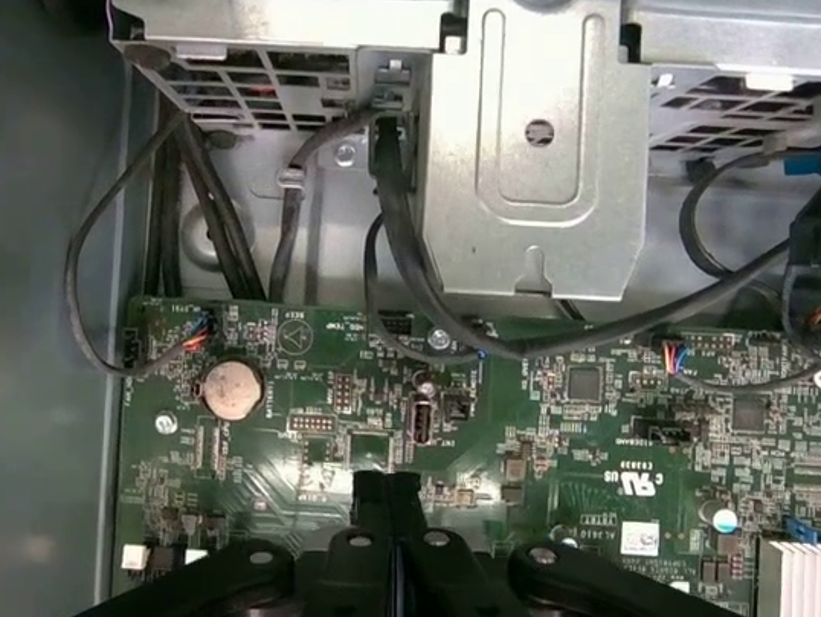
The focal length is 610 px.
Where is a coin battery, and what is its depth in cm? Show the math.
Location: (231, 387)
Opposite edges: (210, 367), (253, 409)
Apparent span = √((253 - 210)² + (409 - 367)²) = 60 px
Physical span ≈ 2.0 cm
Distance = focal length × physical span / apparent span = 610 × 2.0 / 60 = 20.3 cm
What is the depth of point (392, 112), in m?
0.152
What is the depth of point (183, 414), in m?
0.213
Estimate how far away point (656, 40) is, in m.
0.134
